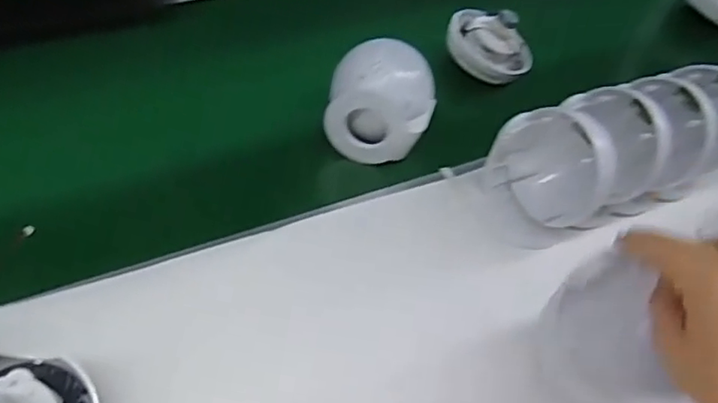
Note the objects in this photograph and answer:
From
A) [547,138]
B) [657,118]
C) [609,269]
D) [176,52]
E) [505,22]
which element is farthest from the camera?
[176,52]

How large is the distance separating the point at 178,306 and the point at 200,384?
0.082 metres

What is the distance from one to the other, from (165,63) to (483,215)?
0.489m

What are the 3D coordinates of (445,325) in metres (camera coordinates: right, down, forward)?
(0.089, 0.130, 0.607)

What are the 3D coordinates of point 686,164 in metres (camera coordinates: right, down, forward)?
(0.307, -0.032, 0.582)

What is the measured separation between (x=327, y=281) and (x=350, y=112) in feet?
0.587

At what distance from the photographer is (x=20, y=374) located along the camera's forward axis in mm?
370

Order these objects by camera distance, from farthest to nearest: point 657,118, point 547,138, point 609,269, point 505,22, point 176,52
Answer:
point 176,52 → point 505,22 → point 547,138 → point 657,118 → point 609,269

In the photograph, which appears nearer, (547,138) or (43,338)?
(43,338)

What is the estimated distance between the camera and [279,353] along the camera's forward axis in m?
0.607

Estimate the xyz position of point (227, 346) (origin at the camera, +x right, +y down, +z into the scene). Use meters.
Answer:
(-0.137, 0.151, 0.587)

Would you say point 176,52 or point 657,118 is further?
point 176,52

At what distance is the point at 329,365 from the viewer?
613mm

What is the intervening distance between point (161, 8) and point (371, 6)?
0.976 feet

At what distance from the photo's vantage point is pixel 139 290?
54.2 cm

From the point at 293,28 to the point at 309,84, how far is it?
0.081 m

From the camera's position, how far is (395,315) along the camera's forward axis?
2.042 ft

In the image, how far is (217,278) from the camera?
0.592 metres

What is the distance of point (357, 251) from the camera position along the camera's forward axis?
2.094 feet

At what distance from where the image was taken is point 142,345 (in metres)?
0.538

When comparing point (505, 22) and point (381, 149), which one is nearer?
point (381, 149)

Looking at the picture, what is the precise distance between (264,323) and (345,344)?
0.090 m

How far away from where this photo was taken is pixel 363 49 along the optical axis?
62.2 cm
